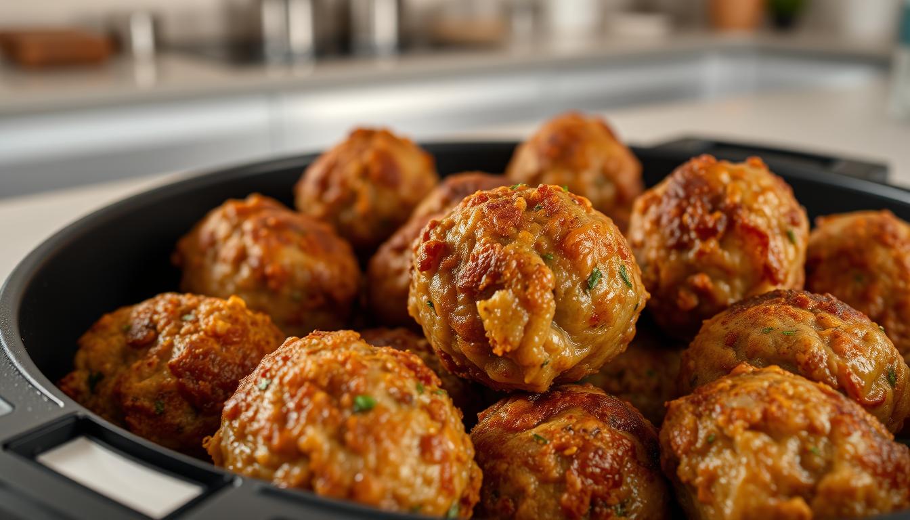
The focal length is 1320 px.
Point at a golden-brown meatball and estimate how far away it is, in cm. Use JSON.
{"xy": [351, 426], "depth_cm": 20.5}
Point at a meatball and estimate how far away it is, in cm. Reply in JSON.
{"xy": [524, 289], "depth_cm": 22.9}
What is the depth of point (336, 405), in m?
0.210
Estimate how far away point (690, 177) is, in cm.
27.7
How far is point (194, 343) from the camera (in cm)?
25.5
